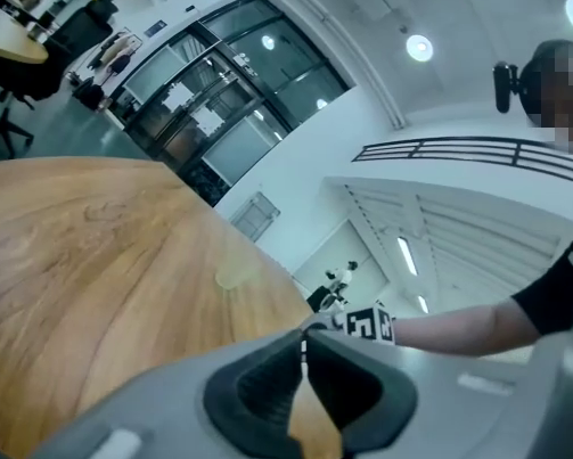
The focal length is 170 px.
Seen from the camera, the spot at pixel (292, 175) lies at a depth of 2.96 metres.
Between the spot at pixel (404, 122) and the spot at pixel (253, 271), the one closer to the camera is the spot at pixel (253, 271).
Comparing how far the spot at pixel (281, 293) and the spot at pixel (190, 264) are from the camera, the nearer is the spot at pixel (190, 264).
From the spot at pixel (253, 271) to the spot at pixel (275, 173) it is 2.55 metres.
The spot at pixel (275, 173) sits 2.89 metres from the camera.
